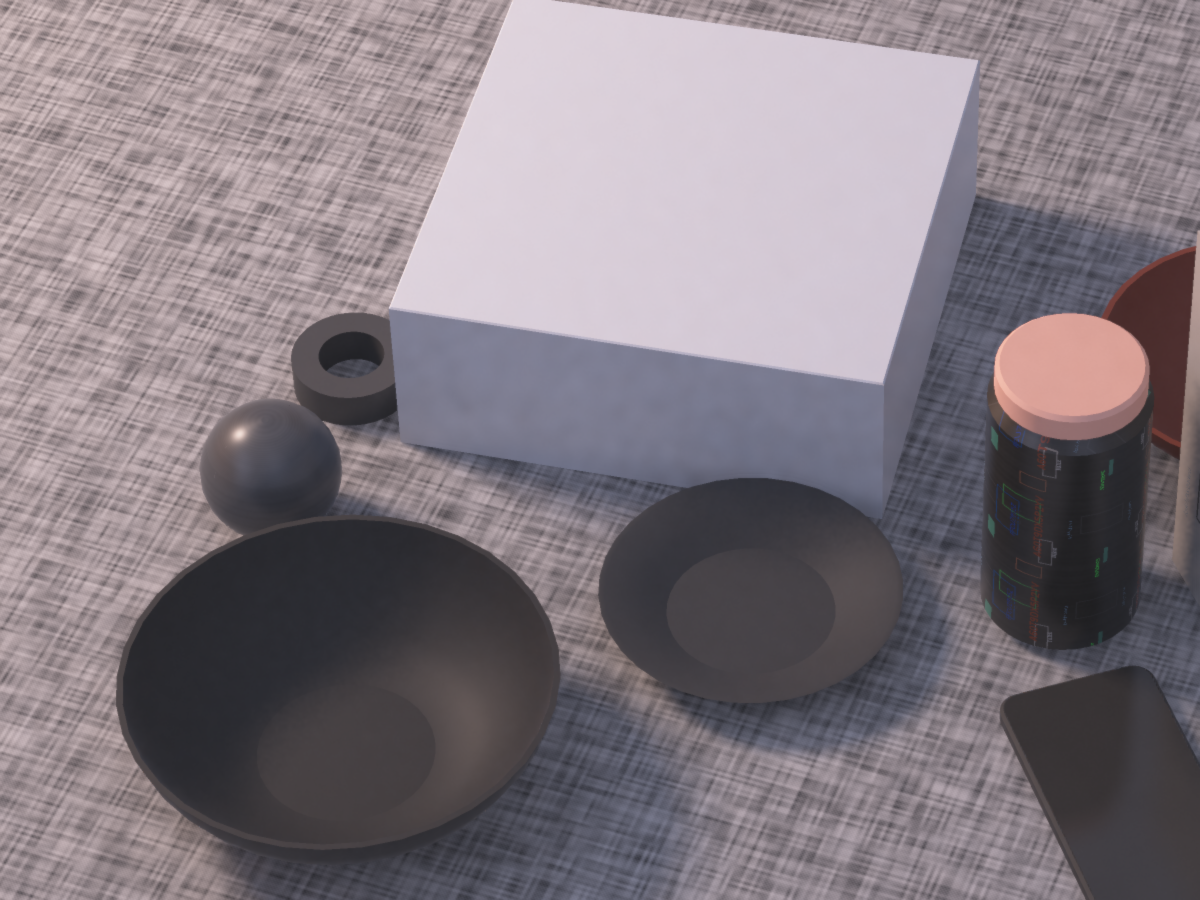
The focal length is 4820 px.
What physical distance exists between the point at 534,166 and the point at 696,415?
15.6 centimetres

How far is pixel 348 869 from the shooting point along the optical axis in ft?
6.995

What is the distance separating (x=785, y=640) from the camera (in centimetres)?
221.2

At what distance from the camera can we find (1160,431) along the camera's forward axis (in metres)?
2.288

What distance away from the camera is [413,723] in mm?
2185

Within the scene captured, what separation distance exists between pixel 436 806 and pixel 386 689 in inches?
2.99

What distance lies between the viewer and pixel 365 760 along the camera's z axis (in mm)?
2170

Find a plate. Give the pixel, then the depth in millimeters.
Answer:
[750, 590], 2235 millimeters

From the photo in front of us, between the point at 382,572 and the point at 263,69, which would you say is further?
the point at 263,69

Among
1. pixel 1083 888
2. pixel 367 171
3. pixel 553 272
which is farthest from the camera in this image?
pixel 367 171

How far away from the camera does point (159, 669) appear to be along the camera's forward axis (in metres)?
2.172

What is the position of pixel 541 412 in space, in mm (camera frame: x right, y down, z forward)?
(-28, -18, 2274)

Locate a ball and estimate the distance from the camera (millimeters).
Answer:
(269, 466), 2225 millimeters

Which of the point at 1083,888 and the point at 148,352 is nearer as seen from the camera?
the point at 1083,888

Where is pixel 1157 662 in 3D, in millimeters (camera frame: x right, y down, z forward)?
(255, 97, 2201)

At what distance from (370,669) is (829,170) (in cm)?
33.3

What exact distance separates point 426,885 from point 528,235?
1.099 ft

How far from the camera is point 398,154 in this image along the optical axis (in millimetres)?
2457

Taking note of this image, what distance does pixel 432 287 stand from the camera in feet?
7.406
